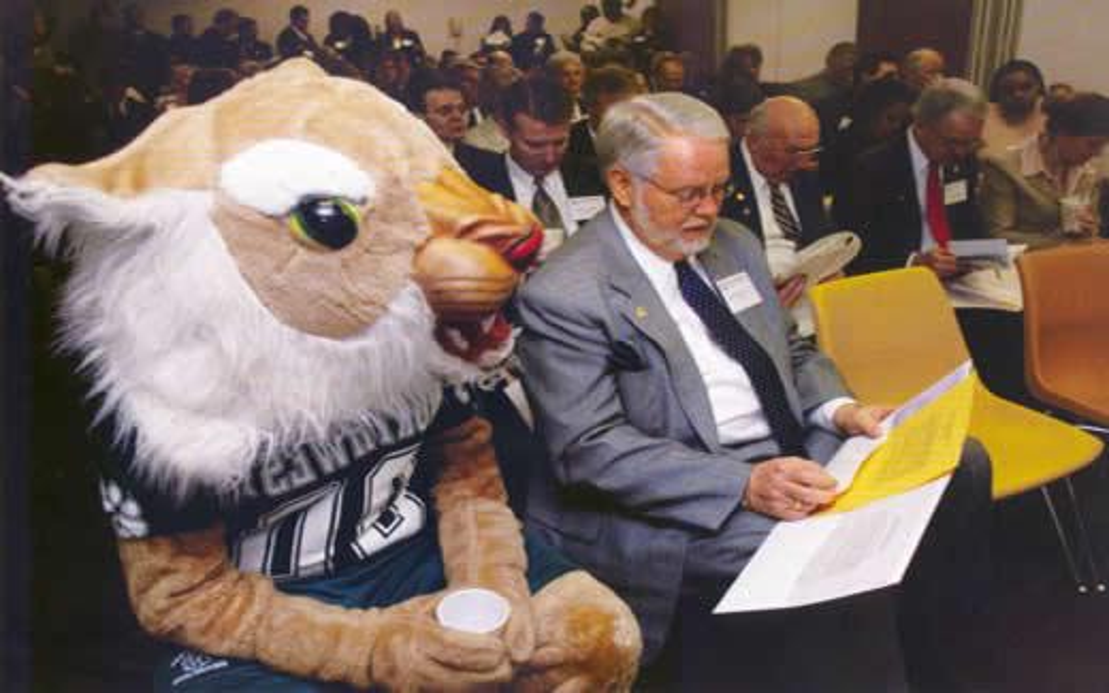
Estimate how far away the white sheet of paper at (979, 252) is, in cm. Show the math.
Edges: (948, 248), (1010, 250)
Real size ≈ 12.4 cm
Apparent size = √((1010 - 948)² + (250 - 248)²) = 62 px
Focal length ≈ 960 px
Depth = focal length × real size / apparent size = 960 × 12.4 / 62 = 192.0 cm
